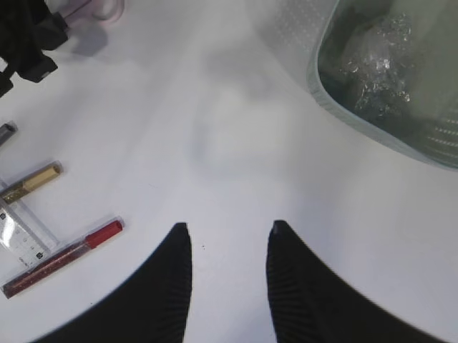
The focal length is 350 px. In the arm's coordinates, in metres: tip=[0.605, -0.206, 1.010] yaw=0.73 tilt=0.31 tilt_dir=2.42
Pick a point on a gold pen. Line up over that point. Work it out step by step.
Gold pen: at (32, 182)
Going straight down, the gripper lands at: (231, 157)
Error right in the picture ≈ -0.186 m
Error up in the picture ≈ -0.023 m
Picture right, in the arm's axes = (cos(yaw), sin(yaw)) = (cos(0.73), sin(0.73)) = (0.745, 0.667)
Picture up, in the arm's axes = (-sin(yaw), cos(yaw)) = (-0.667, 0.745)
Move = error right * picture right + error up * picture up = -0.186 * (0.745, 0.667) + (-0.023) * (-0.667, 0.745) = (-0.123, -0.141) m
Target = tip + move = (0.605, -0.206) + (-0.123, -0.141) = (0.482, -0.347) m
Length of the move = sqrt((-0.123)^2 + (-0.141)^2) = 0.187 m
Lined up already (within 0.02 m)? 0.187 >= 0.02, so no
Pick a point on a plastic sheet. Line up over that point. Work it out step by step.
Plastic sheet: at (376, 53)
Going straight down, the gripper lands at: (231, 157)
Error right in the picture ≈ 0.119 m
Error up in the picture ≈ 0.091 m
Picture right, in the arm's axes = (cos(yaw), sin(yaw)) = (cos(0.73), sin(0.73)) = (0.745, 0.667)
Picture up, in the arm's axes = (-sin(yaw), cos(yaw)) = (-0.667, 0.745)
Move = error right * picture right + error up * picture up = 0.119 * (0.745, 0.667) + 0.091 * (-0.667, 0.745) = (0.028, 0.147) m
Target = tip + move = (0.605, -0.206) + (0.028, 0.147) = (0.633, -0.059) m
Length of the move = sqrt(0.028^2 + 0.147^2) = 0.150 m
Lined up already (within 0.02 m)? 0.150 >= 0.02, so no
